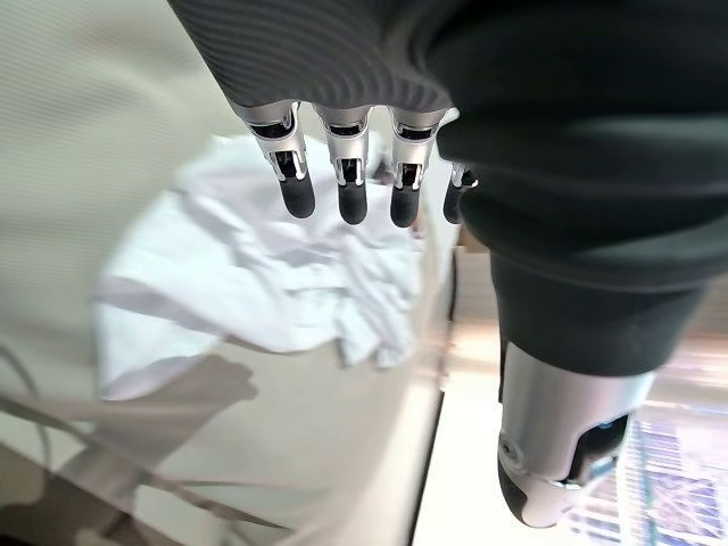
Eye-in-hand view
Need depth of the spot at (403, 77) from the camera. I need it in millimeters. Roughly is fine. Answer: 68 millimeters
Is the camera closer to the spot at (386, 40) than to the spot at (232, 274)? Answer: yep
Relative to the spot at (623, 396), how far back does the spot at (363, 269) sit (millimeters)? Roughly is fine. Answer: 315 millimeters
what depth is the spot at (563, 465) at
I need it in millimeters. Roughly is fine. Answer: 75 millimeters
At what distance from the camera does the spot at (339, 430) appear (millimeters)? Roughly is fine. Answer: 455 millimeters
